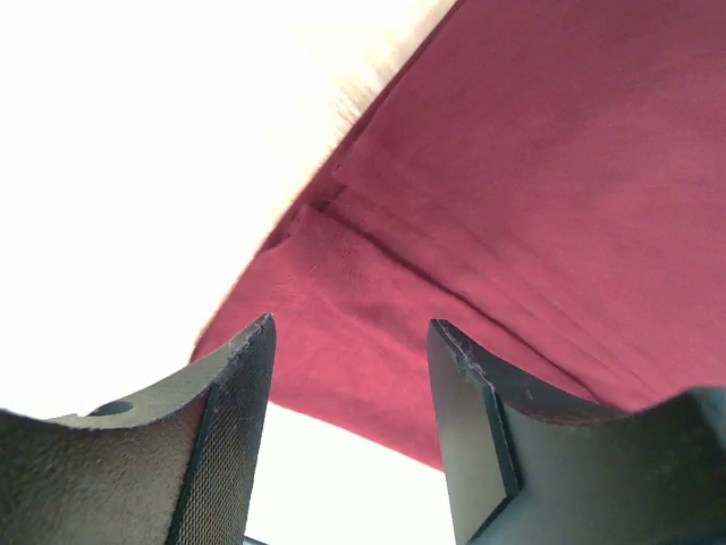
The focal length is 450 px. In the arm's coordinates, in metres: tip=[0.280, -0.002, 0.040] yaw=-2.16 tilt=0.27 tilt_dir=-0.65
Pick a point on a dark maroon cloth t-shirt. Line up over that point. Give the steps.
Dark maroon cloth t-shirt: at (528, 198)
Spot straight below the gripper: (353, 276)
Offset right in the picture: about 0.062 m
Offset up in the picture: about 0.034 m
Picture right, in the arm's axes = (cos(yaw), sin(yaw)) = (cos(-2.16), sin(-2.16)) = (-0.556, -0.831)
Picture up, in the arm's axes = (-sin(yaw), cos(yaw)) = (0.831, -0.556)
Move = offset right * picture right + offset up * picture up = 0.062 * (-0.556, -0.831) + 0.034 * (0.831, -0.556) = (-0.006, -0.070) m
Goal = tip + move = (0.280, -0.002) + (-0.006, -0.070) = (0.274, -0.072) m
Distance to move = sqrt((-0.006)^2 + (-0.070)^2) = 0.070 m
Lined up already (within 0.02 m)? 0.070 >= 0.02, so no
